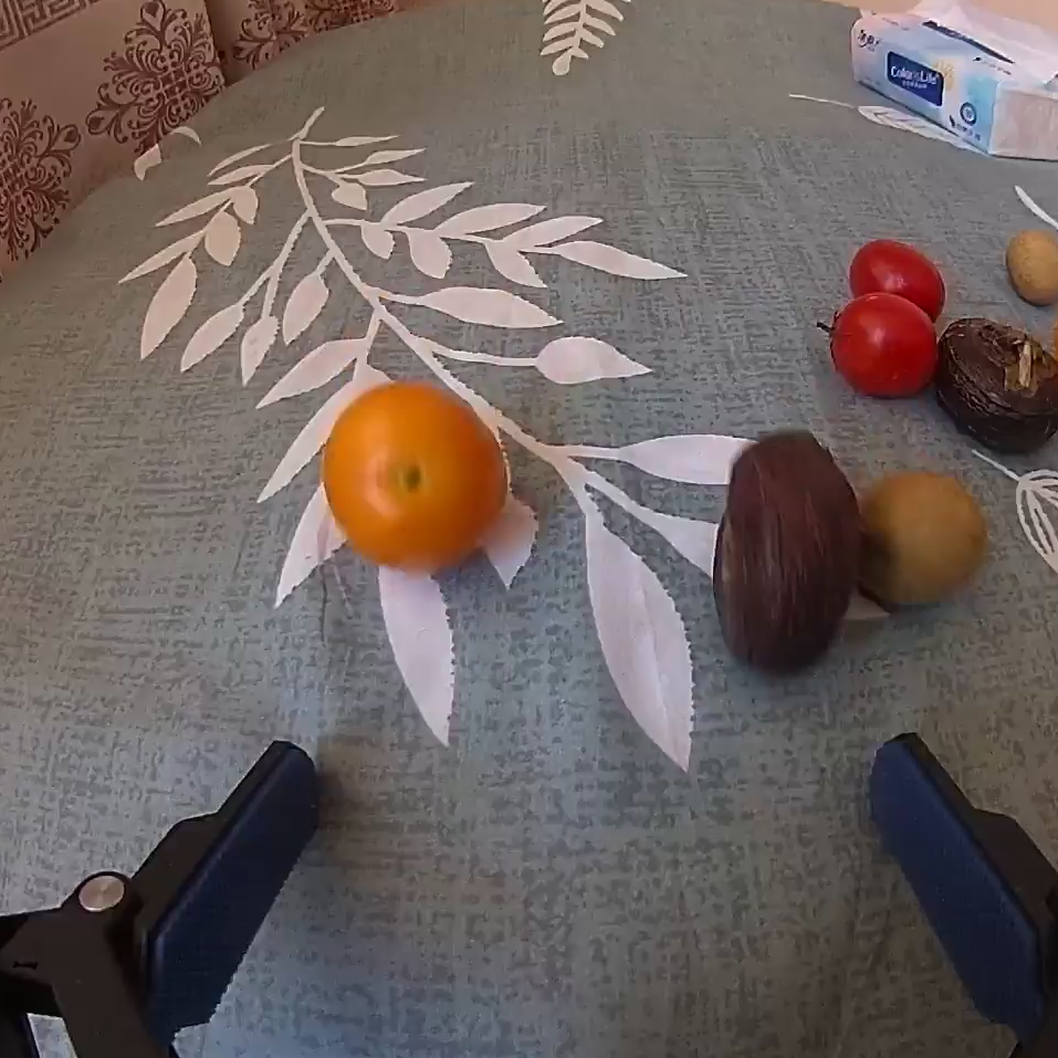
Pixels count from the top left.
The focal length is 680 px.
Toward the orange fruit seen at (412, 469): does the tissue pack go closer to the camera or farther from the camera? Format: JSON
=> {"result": "closer"}
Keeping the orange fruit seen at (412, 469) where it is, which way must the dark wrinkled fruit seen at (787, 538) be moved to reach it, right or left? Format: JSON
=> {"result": "left"}
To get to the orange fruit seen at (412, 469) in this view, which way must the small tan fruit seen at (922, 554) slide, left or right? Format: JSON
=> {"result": "left"}
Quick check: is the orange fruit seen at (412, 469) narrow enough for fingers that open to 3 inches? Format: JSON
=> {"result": true}
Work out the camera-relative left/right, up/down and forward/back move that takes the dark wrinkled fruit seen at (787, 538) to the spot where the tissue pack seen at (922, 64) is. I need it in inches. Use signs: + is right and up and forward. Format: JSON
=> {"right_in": 5.8, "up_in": 10.3, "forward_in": 6.5}
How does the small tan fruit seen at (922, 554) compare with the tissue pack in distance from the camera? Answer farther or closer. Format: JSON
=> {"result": "closer"}
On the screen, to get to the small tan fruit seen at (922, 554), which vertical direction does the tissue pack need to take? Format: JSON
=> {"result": "down"}
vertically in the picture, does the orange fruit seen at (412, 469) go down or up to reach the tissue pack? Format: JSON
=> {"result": "up"}
